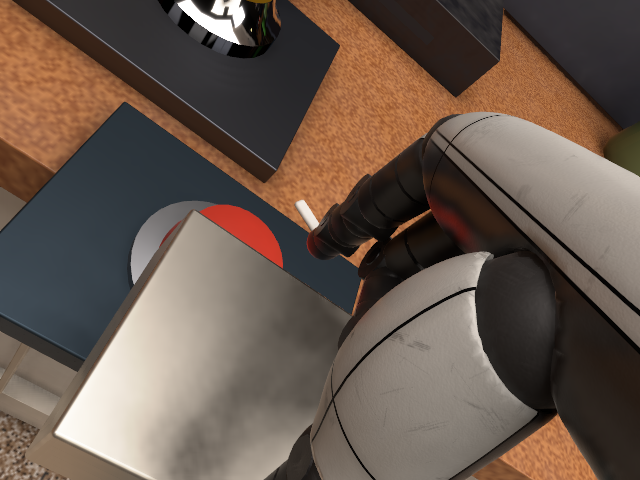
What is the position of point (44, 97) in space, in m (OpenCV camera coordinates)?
(-0.218, -0.113, 0.413)

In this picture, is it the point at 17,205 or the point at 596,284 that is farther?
the point at 17,205

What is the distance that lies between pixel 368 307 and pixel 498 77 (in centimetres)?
92.3

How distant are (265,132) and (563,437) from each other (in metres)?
0.488

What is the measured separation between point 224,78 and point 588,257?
0.469 metres

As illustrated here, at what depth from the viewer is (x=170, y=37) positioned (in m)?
0.490

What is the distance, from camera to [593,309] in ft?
0.280

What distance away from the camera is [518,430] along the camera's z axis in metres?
0.102

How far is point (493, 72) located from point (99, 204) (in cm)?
84.9

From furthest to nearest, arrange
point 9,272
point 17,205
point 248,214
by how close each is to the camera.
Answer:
point 17,205 > point 248,214 > point 9,272

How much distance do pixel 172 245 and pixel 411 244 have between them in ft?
0.331

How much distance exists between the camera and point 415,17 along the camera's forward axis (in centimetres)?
77.5

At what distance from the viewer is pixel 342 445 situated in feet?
0.387

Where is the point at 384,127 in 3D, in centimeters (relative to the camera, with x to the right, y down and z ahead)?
(8.5, -14.8, 68.5)

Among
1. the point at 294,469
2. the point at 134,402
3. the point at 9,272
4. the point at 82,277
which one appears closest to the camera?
the point at 294,469

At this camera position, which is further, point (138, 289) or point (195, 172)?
point (195, 172)

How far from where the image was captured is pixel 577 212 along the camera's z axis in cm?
9.8

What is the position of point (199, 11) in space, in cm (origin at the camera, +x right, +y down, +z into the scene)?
(-11.4, -21.6, 49.4)

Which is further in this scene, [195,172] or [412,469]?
[195,172]

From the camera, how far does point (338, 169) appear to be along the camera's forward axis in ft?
1.934

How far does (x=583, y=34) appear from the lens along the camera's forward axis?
1180 millimetres

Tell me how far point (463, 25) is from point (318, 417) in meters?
0.761

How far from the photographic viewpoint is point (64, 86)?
428 mm
